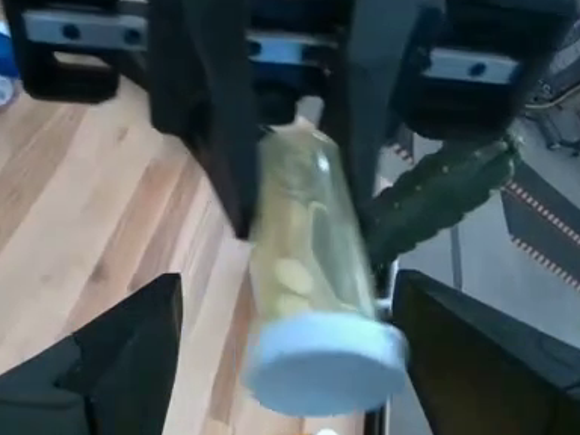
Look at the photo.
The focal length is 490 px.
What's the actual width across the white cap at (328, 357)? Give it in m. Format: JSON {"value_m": 0.026}
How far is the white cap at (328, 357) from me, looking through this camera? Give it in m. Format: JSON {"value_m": 0.079}
